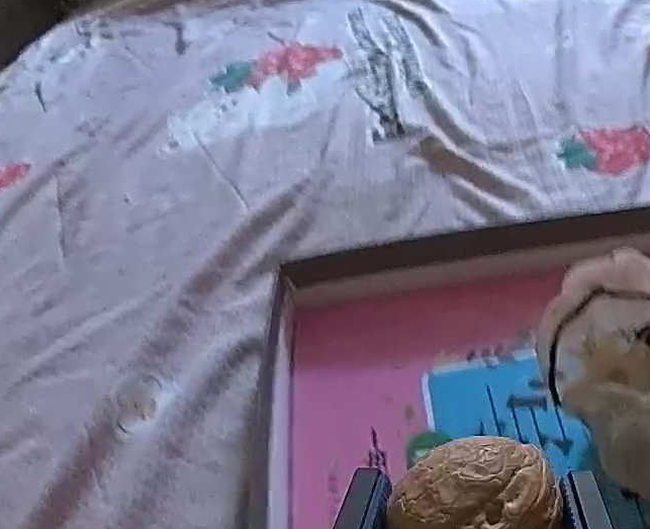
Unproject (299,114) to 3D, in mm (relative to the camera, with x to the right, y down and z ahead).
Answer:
(-22, -110, 456)

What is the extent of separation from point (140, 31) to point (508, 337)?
0.62 meters

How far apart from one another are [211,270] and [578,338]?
207 mm

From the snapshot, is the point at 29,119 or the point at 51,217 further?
the point at 29,119

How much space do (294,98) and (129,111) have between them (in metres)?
0.16

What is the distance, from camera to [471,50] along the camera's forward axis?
1.612 ft

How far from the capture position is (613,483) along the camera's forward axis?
0.20 m

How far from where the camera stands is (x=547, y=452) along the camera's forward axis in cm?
21.6

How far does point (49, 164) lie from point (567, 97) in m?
0.42

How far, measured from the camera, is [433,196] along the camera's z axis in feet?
1.17

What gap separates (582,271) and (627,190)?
6.79 inches

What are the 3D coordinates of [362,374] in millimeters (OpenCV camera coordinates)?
(16, 48, 269)

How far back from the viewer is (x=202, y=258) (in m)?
0.34

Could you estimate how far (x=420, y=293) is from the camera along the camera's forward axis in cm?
29.6

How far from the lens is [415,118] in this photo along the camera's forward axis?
42.1cm

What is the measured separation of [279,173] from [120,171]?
0.14 meters

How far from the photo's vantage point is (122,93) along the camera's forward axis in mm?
567

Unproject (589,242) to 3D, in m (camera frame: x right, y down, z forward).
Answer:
(0.127, -0.012, 0.284)

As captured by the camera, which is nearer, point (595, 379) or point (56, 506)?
point (595, 379)

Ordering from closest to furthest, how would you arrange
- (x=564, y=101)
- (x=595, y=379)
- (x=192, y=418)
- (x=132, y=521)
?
(x=595, y=379) < (x=132, y=521) < (x=192, y=418) < (x=564, y=101)

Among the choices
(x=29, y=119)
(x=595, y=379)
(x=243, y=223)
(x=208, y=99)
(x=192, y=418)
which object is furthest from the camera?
(x=29, y=119)

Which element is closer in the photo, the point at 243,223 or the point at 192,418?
the point at 192,418

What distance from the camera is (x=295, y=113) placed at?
46.0 cm
